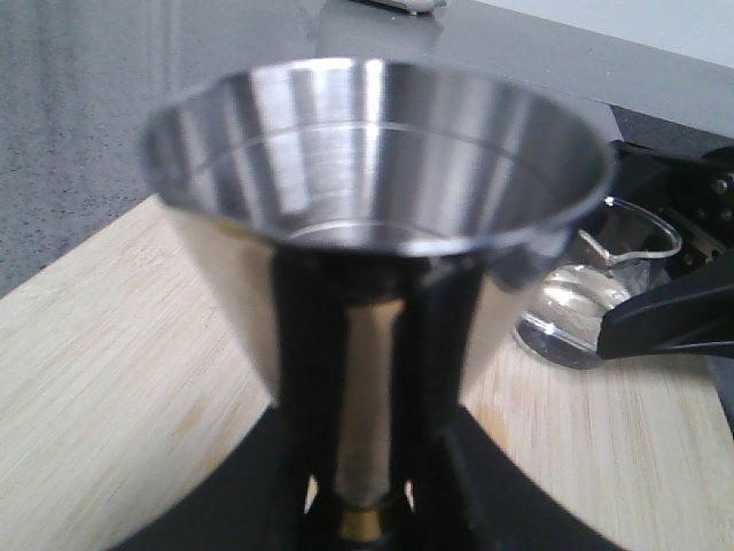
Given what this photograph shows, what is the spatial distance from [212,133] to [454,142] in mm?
45

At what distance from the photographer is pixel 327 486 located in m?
0.082

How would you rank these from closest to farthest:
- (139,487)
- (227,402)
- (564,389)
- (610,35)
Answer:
1. (139,487)
2. (227,402)
3. (564,389)
4. (610,35)

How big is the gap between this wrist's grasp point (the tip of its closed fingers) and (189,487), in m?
0.079

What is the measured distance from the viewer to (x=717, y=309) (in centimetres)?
20.5

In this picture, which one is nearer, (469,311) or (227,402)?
(469,311)

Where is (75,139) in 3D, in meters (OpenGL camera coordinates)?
(-0.183, 0.070, -0.356)

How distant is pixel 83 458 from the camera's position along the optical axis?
0.165 m

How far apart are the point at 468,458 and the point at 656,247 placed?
20.4 centimetres

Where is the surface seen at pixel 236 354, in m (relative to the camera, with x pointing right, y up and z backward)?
(-0.049, -0.038, -0.211)

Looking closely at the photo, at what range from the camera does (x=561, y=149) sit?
3.74 inches

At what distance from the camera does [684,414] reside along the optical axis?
23.3 cm

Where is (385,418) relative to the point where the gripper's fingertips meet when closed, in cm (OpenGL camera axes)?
(0.3, 1.3, 4.9)

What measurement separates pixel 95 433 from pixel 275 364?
13.5 cm

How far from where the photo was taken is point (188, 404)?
0.618ft

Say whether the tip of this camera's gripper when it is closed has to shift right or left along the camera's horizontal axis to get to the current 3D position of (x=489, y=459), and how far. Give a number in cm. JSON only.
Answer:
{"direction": "right", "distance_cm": 1.8}

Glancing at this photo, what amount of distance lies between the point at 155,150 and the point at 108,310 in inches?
6.04

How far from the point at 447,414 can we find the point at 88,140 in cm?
35.0

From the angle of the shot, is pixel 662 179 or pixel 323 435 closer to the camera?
pixel 323 435

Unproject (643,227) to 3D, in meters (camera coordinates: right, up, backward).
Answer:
(0.119, 0.011, -0.247)

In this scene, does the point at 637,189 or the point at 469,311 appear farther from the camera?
the point at 637,189

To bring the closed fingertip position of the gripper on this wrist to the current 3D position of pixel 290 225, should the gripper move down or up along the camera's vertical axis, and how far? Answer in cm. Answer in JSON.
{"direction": "up", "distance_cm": 3.8}

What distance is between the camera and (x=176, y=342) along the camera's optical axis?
21.0cm

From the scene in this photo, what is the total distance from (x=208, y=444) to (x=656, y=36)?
128.7 centimetres

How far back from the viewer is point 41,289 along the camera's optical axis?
0.713 feet

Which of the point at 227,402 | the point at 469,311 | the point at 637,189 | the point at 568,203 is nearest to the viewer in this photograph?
the point at 469,311

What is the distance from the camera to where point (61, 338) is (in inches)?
7.88
